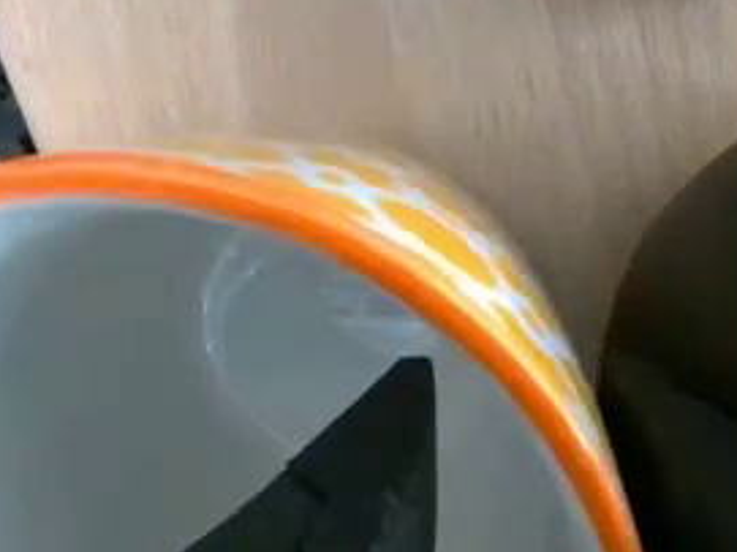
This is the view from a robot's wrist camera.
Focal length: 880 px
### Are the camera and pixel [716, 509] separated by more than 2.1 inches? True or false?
True.

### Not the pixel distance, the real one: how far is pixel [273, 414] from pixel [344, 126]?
2.3 inches.

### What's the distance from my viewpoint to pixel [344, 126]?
6.7 inches.

